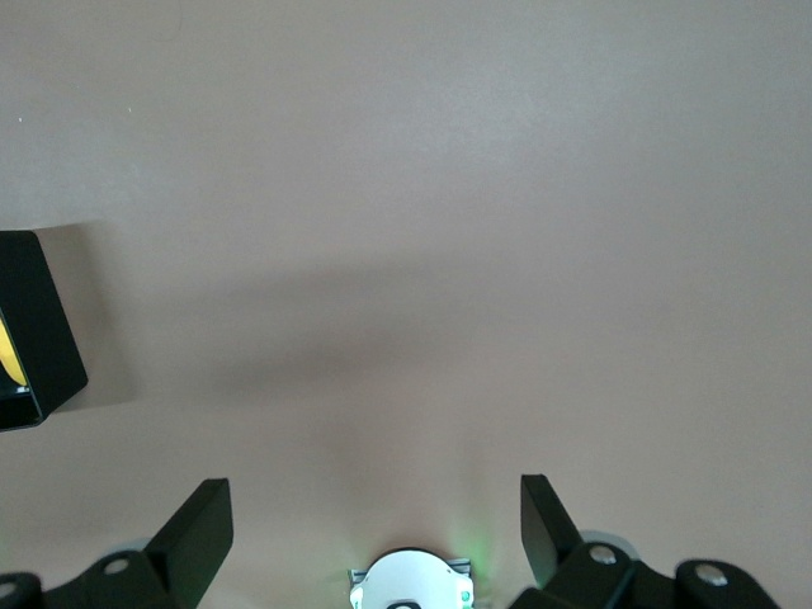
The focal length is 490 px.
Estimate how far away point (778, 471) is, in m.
0.691
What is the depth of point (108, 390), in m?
0.695
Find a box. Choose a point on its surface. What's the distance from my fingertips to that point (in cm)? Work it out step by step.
Where the fingertips would meet: pixel (376, 485), depth: about 16.4 cm
Box: pixel (38, 330), depth: about 60.0 cm
Ahead = object depth - fingertip depth = 60.0 - 16.4 = 43.6 cm
Right of the fingertips: about -44.6 cm
Down from the fingertips: about -3.0 cm
Distance = sqrt(ahead^2 + right^2 + down^2) = sqrt(43.6^2 + (-44.6)^2 + (-3.0)^2) = 62.4 cm
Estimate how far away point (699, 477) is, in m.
0.697
